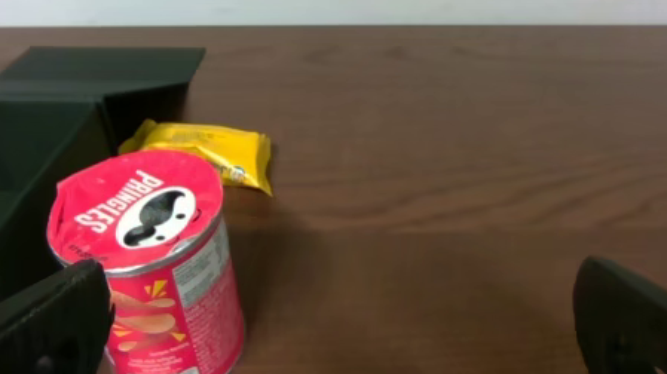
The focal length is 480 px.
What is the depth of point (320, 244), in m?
0.310
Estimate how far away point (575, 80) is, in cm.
49.6
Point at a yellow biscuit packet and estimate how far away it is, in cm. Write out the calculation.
Location: (235, 150)
Edges: (136, 134), (266, 164)
Apparent size = √((266 − 136)² + (164 − 134)²) = 133 px
Real size ≈ 10.3 cm
Depth = focal length × real size / apparent size = 480 × 10.3 / 133 = 37.2 cm
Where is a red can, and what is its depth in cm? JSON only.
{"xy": [135, 220], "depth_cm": 18.9}
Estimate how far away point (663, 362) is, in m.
0.069
